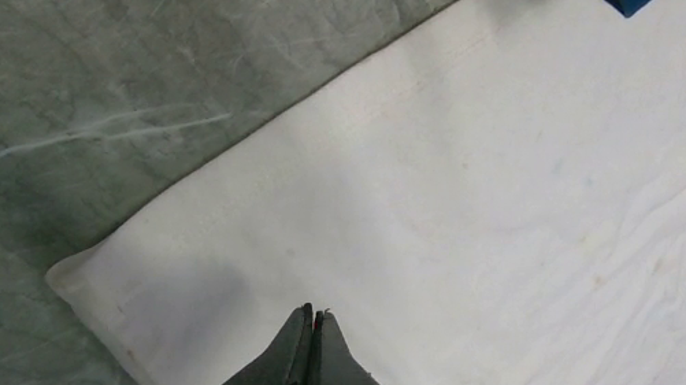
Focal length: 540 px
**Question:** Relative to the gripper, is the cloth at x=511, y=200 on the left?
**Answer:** nope

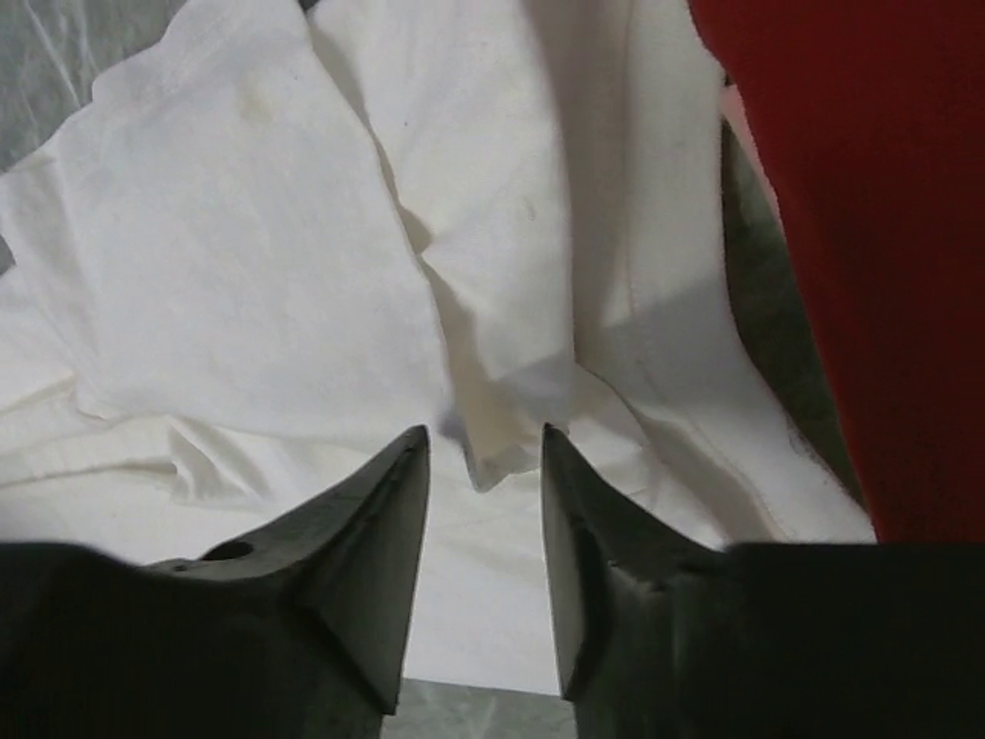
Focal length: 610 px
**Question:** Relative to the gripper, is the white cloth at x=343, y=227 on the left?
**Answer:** yep

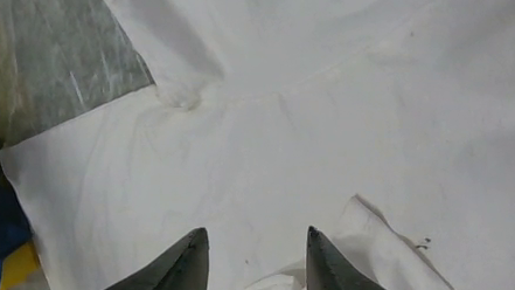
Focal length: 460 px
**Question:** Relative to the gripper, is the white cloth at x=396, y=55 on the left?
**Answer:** nope

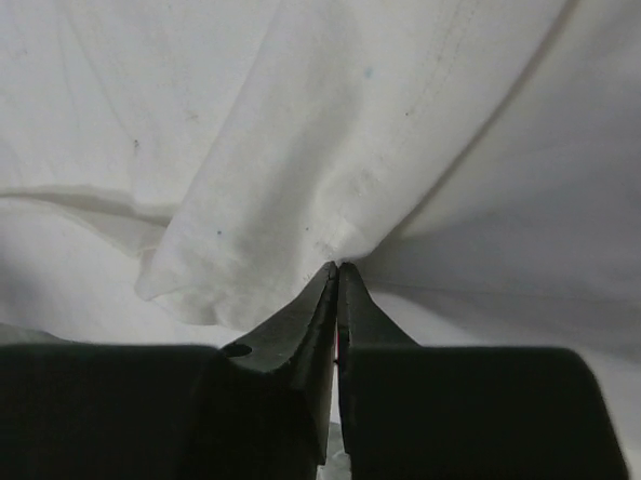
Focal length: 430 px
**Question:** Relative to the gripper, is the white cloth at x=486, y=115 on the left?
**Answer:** nope

